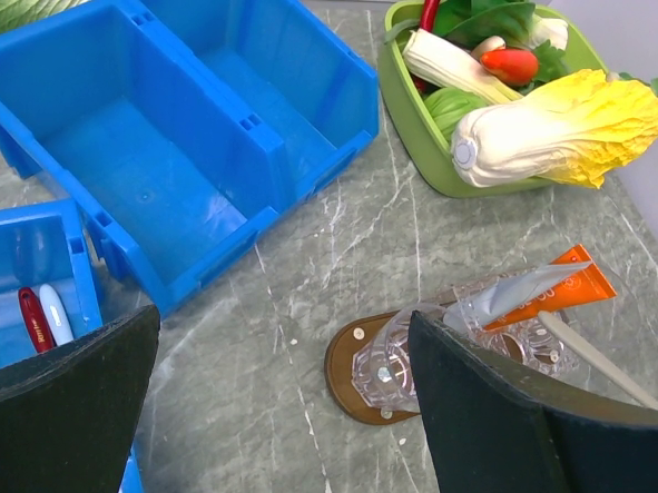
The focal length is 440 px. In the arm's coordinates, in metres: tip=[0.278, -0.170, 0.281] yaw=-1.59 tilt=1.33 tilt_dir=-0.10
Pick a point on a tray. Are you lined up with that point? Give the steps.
Tray: at (349, 382)
Going straight down, the gripper lands at: (203, 410)
Gap right in the image: about 0.126 m
Gap up in the image: about 0.026 m
Image right, in the arm's axes = (cos(yaw), sin(yaw)) = (cos(-1.59), sin(-1.59)) = (-0.019, -1.000)
Image up, in the arm's axes = (-sin(yaw), cos(yaw)) = (1.000, -0.019)
Move = gap right * image right + gap up * image up = 0.126 * (-0.019, -1.000) + 0.026 * (1.000, -0.019) = (0.024, -0.126) m
New position = tip + move = (0.278, -0.170) + (0.024, -0.126) = (0.302, -0.296) m
Length of the move = sqrt(0.024^2 + (-0.126)^2) = 0.128 m
Lined up (within 0.02 m)? 0.128 >= 0.02, so no
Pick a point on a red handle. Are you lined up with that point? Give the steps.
Red handle: at (36, 321)
Going straight down, the gripper lands at: (203, 410)
Gap right in the image: about -0.143 m
Gap up in the image: about 0.060 m
Image right, in the arm's axes = (cos(yaw), sin(yaw)) = (cos(-1.59), sin(-1.59)) = (-0.019, -1.000)
Image up, in the arm's axes = (-sin(yaw), cos(yaw)) = (1.000, -0.019)
Move = gap right * image right + gap up * image up = -0.143 * (-0.019, -1.000) + 0.060 * (1.000, -0.019) = (0.063, 0.142) m
New position = tip + move = (0.278, -0.170) + (0.063, 0.142) = (0.341, -0.028) m
Length of the move = sqrt(0.063^2 + 0.142^2) = 0.155 m
Lined up (within 0.02 m)? 0.155 >= 0.02, so no
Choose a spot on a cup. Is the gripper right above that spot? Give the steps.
Cup: at (391, 358)
Going straight down, the gripper lands at: (203, 410)
Gap right in the image: about 0.141 m
Gap up in the image: about 0.038 m
Image right, in the arm's axes = (cos(yaw), sin(yaw)) = (cos(-1.59), sin(-1.59)) = (-0.019, -1.000)
Image up, in the arm's axes = (-sin(yaw), cos(yaw)) = (1.000, -0.019)
Move = gap right * image right + gap up * image up = 0.141 * (-0.019, -1.000) + 0.038 * (1.000, -0.019) = (0.035, -0.142) m
New position = tip + move = (0.278, -0.170) + (0.035, -0.142) = (0.313, -0.312) m
Length of the move = sqrt(0.035^2 + (-0.142)^2) = 0.146 m
Lined up (within 0.02 m)? 0.146 >= 0.02, so no
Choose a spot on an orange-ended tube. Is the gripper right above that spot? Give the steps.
Orange-ended tube: at (571, 289)
Going straight down, the gripper lands at: (203, 410)
Gap right in the image: about 0.265 m
Gap up in the image: about 0.085 m
Image right, in the arm's axes = (cos(yaw), sin(yaw)) = (cos(-1.59), sin(-1.59)) = (-0.019, -1.000)
Image up, in the arm's axes = (-sin(yaw), cos(yaw)) = (1.000, -0.019)
Move = gap right * image right + gap up * image up = 0.265 * (-0.019, -1.000) + 0.085 * (1.000, -0.019) = (0.080, -0.267) m
New position = tip + move = (0.278, -0.170) + (0.080, -0.267) = (0.358, -0.437) m
Length of the move = sqrt(0.080^2 + (-0.267)^2) = 0.279 m
Lined up (within 0.02 m)? 0.279 >= 0.02, so no
